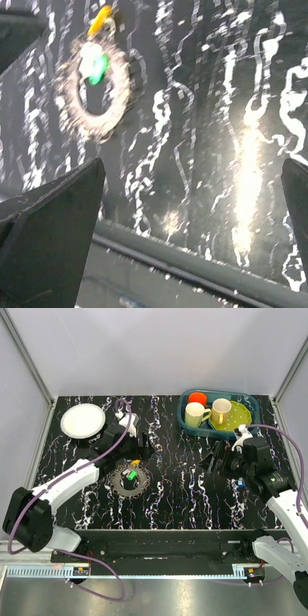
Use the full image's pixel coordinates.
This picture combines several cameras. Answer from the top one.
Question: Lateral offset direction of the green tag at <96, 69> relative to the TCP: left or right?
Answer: Left

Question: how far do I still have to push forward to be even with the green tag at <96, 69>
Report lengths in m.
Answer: ~0.279 m

